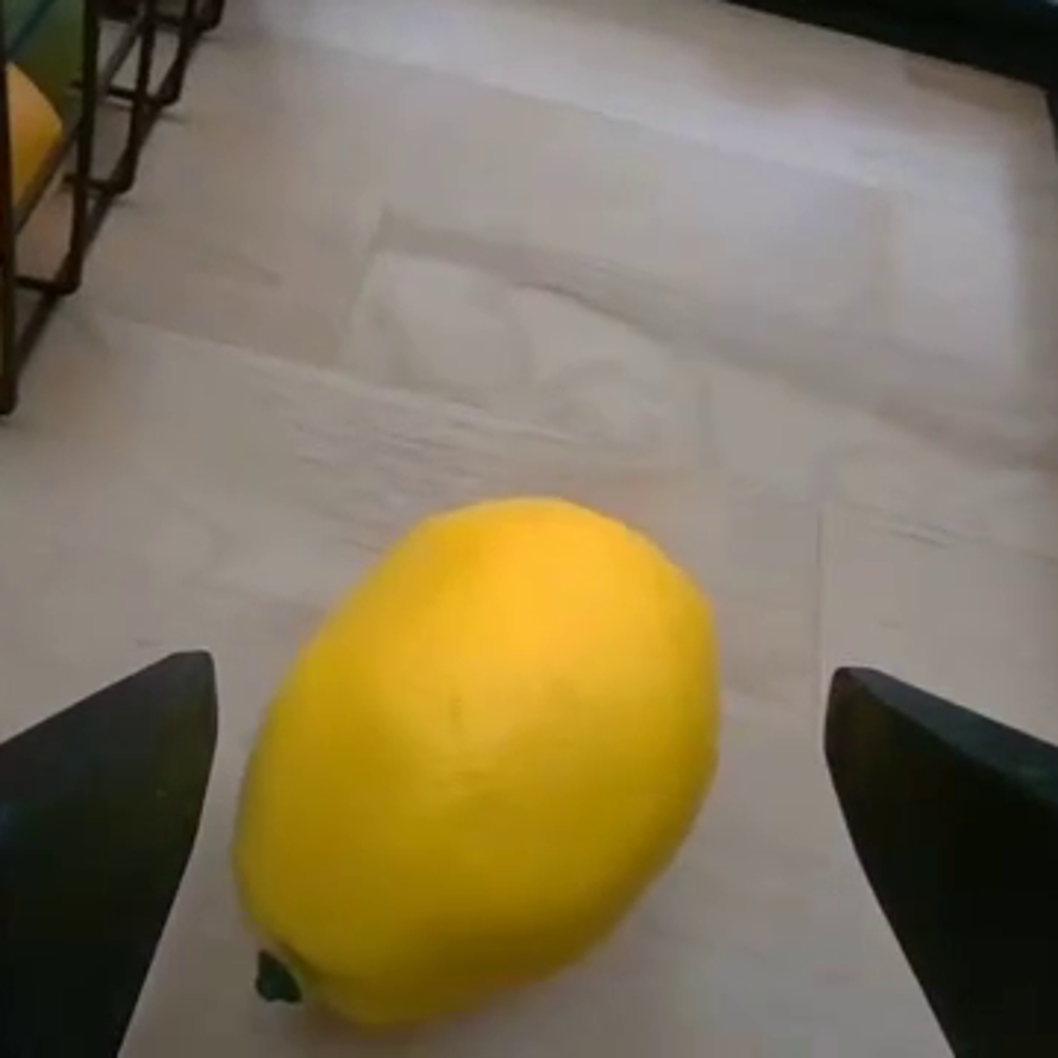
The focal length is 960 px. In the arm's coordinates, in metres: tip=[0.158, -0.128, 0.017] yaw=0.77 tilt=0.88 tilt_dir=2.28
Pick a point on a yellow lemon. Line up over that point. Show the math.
Yellow lemon: at (480, 765)
Going straight down, the gripper lands at: (536, 699)
Error right in the picture ≈ -0.008 m
Error up in the picture ≈ -0.011 m
Picture right, in the arm's axes = (cos(yaw), sin(yaw)) = (cos(0.77), sin(0.77)) = (0.718, 0.696)
Picture up, in the arm's axes = (-sin(yaw), cos(yaw)) = (-0.696, 0.718)
Move = error right × picture right + error up × picture up = -0.008 × (0.718, 0.696) + (-0.011) × (-0.696, 0.718) = (0.002, -0.013) m
New position = tip + move = (0.158, -0.128) + (0.002, -0.013) = (0.160, -0.141) m
Distance to move = √(0.002² + (-0.013)²) = 0.013 m
Lined up to begin with (within 0.02 m)? 0.013 < 0.02, so yes
